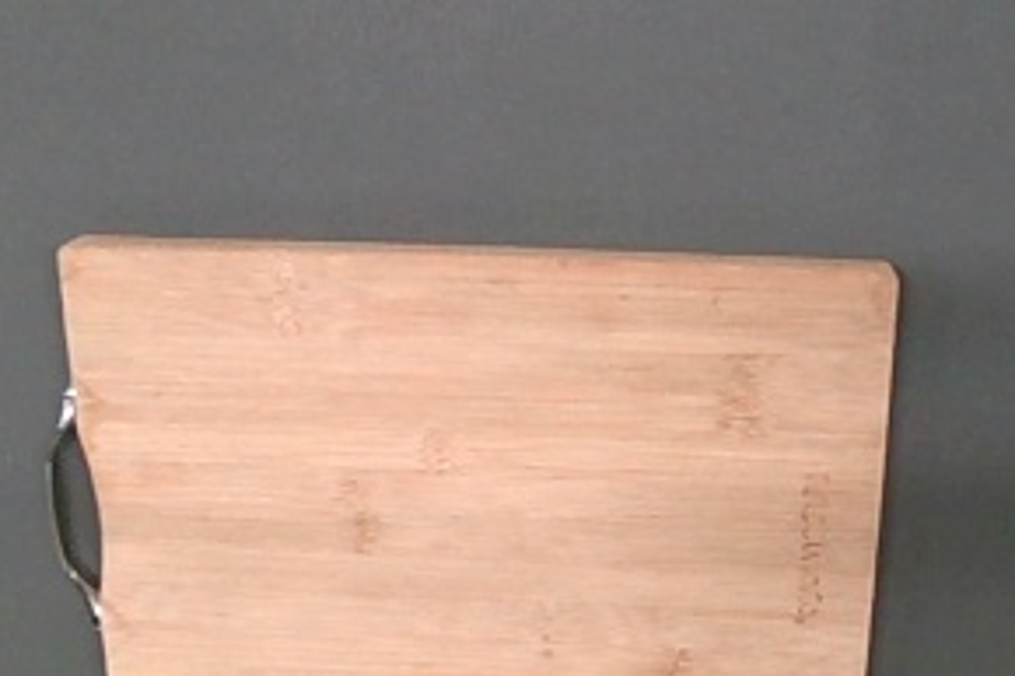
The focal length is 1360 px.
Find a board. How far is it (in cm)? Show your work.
Location: (456, 513)
Endpoints: (98, 504), (878, 531)
Apparent size = sqrt((878 - 98)^2 + (531 - 504)^2) = 780 px
Real size ≈ 32.4 cm
Distance = focal length * real size / apparent size = 1360 * 32.4 / 780 = 56.5 cm
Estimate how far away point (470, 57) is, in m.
0.513
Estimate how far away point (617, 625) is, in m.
0.570
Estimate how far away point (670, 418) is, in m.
0.538
